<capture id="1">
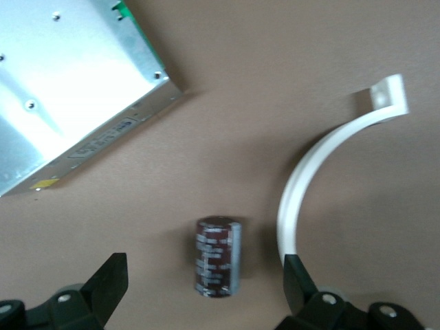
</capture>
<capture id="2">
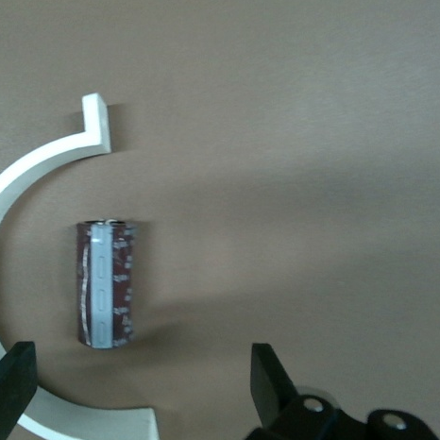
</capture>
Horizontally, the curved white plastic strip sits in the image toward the left.
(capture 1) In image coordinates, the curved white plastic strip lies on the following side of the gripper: right.
